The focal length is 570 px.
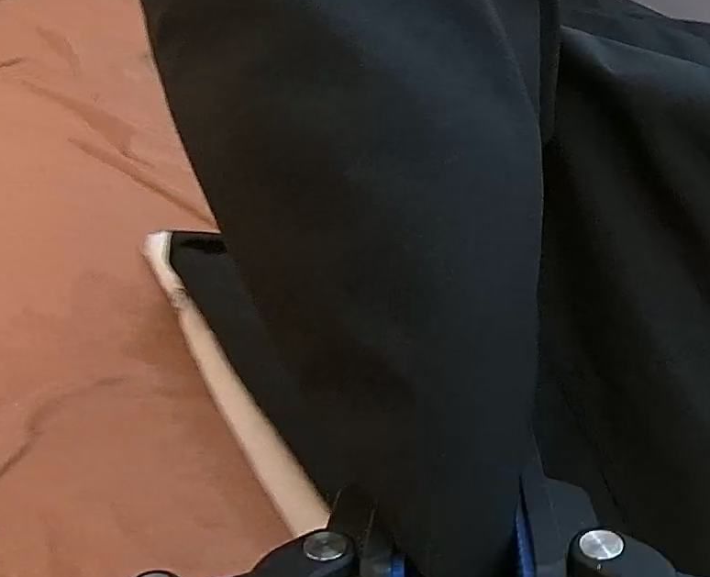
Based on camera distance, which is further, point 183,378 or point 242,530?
point 183,378

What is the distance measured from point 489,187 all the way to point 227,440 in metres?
0.384

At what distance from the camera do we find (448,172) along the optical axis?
80mm

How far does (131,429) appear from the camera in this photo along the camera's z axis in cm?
39.2

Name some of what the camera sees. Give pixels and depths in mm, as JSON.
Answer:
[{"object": "black garment", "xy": [368, 113], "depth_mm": 78}]

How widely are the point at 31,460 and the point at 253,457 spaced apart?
166 mm

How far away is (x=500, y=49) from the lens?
0.086m

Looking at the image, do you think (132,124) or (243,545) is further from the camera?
(132,124)

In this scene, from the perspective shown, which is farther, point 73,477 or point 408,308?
point 73,477

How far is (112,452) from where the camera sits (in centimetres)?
37.2

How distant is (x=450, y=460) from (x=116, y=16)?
0.836 meters

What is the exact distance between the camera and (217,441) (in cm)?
41.8

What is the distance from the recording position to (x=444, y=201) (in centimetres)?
7.9

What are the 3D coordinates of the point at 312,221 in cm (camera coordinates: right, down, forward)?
(-0.6, -1.0, 8.2)

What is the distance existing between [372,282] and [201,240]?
385 mm

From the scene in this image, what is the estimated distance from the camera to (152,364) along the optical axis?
1.445 feet

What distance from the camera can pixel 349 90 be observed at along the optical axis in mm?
78

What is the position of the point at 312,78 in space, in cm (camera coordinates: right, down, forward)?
(-0.7, -3.1, 7.9)
